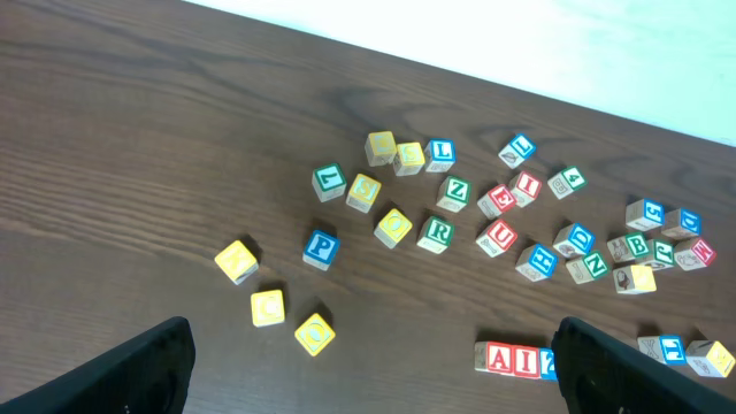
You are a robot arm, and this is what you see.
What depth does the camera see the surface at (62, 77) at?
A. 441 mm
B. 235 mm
A.
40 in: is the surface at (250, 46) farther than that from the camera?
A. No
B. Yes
A.
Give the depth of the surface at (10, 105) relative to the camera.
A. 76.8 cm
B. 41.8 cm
B.
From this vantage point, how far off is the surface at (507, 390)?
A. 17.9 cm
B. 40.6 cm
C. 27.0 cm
B.
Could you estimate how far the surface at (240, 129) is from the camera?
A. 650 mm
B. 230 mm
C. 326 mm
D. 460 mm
D.
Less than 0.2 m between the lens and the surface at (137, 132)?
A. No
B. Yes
A.
